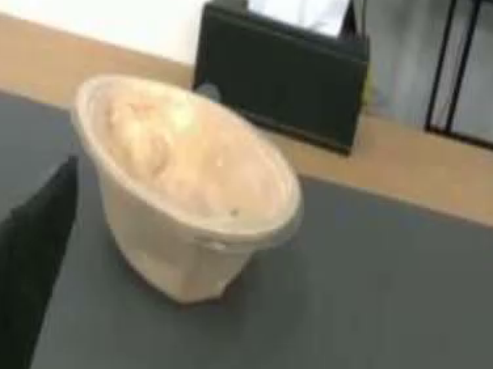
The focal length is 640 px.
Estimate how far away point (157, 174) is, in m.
0.510
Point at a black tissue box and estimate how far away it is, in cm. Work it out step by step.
Position in the image: (293, 77)
Edges: (200, 44), (362, 98)
Apparent span = sqrt((362 - 200)**2 + (98 - 44)**2) = 171 px
True span ~ 19.6 cm
Distance = focal length * true span / apparent span = 640 * 19.6 / 171 = 73.4 cm
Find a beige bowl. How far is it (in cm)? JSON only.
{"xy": [165, 149], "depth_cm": 52.3}
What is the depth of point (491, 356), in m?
0.476
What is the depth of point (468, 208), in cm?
71.2
